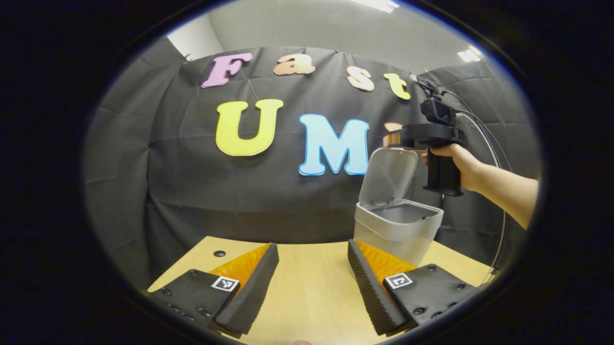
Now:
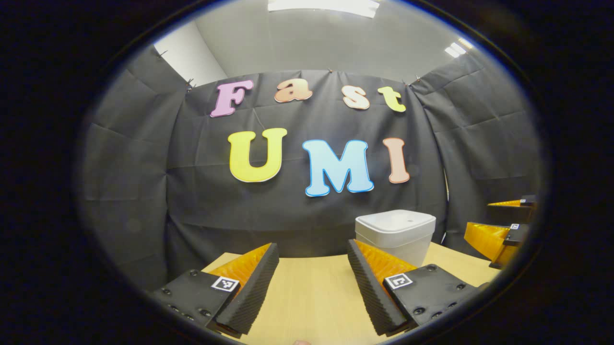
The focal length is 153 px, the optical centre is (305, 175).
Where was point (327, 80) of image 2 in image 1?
[332, 58]
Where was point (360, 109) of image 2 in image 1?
[365, 89]
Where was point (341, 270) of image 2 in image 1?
[334, 260]
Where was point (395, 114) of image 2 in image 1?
[399, 101]
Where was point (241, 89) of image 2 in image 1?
[238, 61]
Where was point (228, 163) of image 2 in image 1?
[214, 134]
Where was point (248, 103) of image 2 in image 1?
[244, 74]
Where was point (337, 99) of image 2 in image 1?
[341, 78]
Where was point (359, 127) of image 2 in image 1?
[361, 108]
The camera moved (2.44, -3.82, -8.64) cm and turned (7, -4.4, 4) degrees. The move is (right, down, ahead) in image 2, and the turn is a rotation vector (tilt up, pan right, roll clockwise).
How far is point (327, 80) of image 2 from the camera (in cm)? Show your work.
In image 1: (332, 58)
Lens distortion: too large to triangulate
Depth ≈ 100.6 cm
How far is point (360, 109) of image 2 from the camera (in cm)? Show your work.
In image 1: (365, 89)
Lens distortion: too large to triangulate
Depth ≈ 96.2 cm
